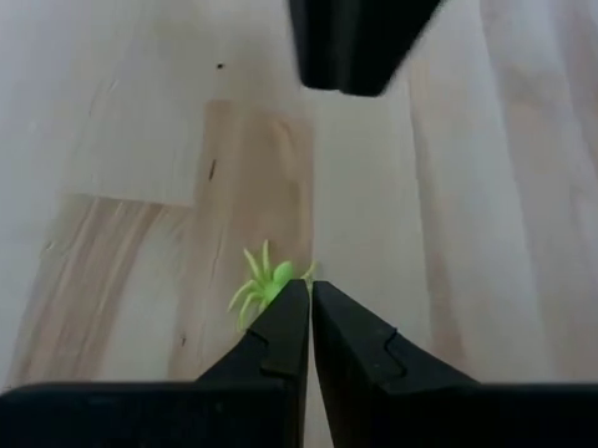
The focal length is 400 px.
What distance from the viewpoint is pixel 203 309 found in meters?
0.13

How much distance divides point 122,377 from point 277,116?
10.9cm

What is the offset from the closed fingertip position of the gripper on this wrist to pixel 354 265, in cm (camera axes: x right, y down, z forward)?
(1.6, -0.5, 3.6)

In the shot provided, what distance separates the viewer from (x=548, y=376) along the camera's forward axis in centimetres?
14.9

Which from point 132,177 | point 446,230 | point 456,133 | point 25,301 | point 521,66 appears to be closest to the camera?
point 25,301

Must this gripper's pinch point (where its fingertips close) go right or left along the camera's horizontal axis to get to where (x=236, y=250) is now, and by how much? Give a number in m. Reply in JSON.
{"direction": "left", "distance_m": 0.025}

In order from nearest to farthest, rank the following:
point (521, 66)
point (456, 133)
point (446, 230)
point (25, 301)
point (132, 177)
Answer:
point (25, 301) → point (132, 177) → point (446, 230) → point (456, 133) → point (521, 66)

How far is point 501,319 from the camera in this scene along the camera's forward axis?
15.2cm

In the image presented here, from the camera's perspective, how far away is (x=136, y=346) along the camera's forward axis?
0.12 m

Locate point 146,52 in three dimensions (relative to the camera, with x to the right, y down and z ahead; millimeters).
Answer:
(-61, -69, 158)

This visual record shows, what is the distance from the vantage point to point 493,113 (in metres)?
0.19

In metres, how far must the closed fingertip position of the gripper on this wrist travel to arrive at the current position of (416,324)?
0.05

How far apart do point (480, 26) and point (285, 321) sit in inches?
8.22

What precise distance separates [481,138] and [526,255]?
55 millimetres

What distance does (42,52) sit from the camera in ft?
0.48

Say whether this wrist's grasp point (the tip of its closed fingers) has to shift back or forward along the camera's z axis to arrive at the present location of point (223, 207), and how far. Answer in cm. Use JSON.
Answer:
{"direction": "forward", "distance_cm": 3.1}

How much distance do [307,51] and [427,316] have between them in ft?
0.32

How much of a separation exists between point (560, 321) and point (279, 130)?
0.13 metres

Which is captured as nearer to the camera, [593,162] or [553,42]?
[593,162]

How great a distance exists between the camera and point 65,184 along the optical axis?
0.425ft

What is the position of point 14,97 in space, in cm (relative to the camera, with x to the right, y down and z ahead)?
(-10.1, -4.5, 13.7)

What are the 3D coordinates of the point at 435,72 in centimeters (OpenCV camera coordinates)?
(6.4, -7.1, 19.4)

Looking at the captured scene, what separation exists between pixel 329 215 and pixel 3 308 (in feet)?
0.36

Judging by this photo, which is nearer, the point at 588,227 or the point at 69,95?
the point at 69,95

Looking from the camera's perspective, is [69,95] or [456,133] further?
[456,133]

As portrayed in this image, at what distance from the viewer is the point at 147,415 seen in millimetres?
34

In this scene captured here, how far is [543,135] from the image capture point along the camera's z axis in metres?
0.20
